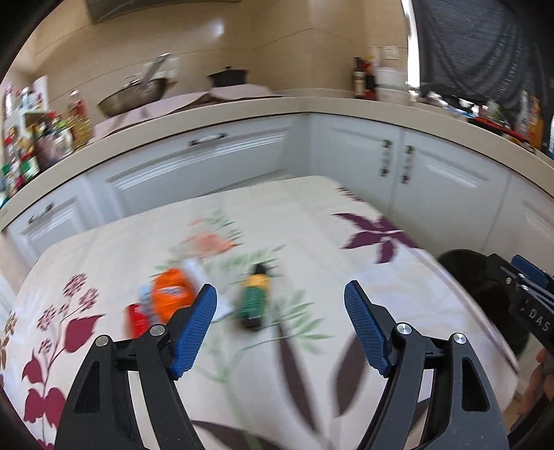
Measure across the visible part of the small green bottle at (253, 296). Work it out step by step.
Real size ≈ 2.1 cm
Edges: (243, 294), (266, 299)
Size in pixels = √((266 − 243)² + (299 − 294)²) = 24 px
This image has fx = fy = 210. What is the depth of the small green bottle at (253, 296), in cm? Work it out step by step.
Distance = focal length × real size / size in pixels = 210 × 2.1 / 24 = 18.4 cm
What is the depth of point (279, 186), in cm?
42.1
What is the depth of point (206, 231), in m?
0.305
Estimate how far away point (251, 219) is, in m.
0.323
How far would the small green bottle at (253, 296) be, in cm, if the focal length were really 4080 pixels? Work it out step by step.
Distance = focal length × real size / size in pixels = 4080 × 2.1 / 24 = 357.0 cm
